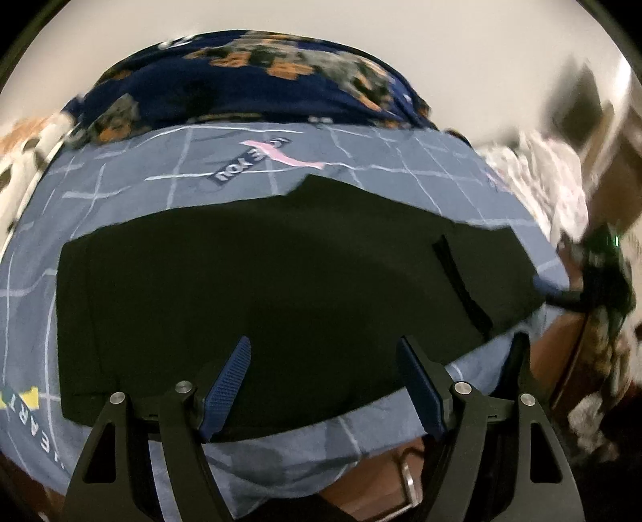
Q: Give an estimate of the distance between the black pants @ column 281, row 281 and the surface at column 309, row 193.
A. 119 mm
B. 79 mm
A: A
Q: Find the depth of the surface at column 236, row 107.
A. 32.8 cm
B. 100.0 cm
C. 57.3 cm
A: A
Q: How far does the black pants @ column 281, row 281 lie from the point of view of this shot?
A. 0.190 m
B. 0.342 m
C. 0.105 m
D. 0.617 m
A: A
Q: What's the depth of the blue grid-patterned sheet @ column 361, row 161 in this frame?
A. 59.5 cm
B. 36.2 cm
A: B
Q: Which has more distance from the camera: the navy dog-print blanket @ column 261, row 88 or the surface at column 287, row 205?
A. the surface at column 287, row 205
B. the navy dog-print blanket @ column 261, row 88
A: B
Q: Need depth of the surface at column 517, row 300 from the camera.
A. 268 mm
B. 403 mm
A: A
